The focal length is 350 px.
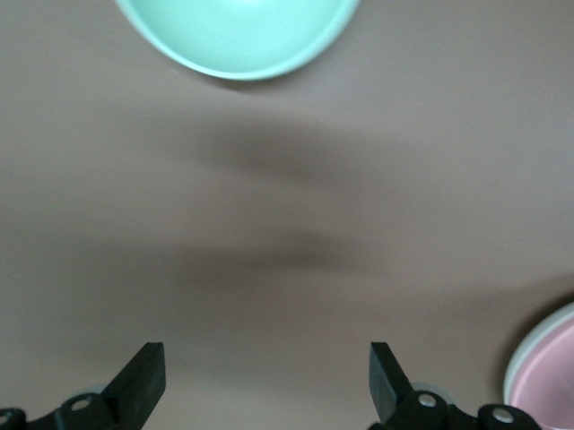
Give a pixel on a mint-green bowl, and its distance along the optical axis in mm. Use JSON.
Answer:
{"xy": [238, 37], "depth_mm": 225}

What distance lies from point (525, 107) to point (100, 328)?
0.394 metres

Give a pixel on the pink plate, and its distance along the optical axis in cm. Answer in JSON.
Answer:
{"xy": [548, 375], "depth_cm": 32.4}

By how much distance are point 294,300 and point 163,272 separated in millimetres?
115

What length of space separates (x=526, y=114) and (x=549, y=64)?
1.39 inches

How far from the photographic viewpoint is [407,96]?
9.95 inches

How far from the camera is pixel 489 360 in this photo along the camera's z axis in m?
0.337

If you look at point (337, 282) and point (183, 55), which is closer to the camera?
point (183, 55)

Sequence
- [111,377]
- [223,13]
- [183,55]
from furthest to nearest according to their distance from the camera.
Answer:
1. [111,377]
2. [223,13]
3. [183,55]

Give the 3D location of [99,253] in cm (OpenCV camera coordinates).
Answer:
(-15.7, 2.8, 28.4)

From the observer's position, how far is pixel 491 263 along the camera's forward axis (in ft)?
0.989

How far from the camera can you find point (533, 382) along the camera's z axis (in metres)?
0.319

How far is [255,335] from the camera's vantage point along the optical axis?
0.318 metres

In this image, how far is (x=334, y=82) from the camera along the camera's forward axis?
0.248 m

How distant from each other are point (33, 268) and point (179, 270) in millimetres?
121

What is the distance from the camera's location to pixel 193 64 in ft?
0.647

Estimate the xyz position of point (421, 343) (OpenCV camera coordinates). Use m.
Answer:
(0.124, 0.118, 0.328)

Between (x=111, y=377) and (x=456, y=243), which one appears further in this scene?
(x=111, y=377)

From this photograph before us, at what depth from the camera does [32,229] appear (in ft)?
0.906
